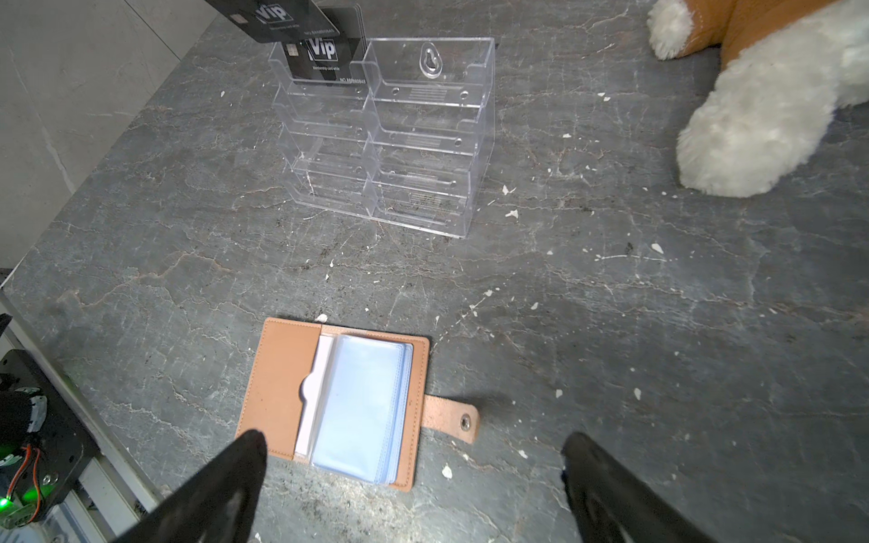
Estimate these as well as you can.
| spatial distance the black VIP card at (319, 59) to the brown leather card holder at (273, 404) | 286 mm |
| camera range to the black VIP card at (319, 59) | 269 mm |
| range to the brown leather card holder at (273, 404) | 263 mm |
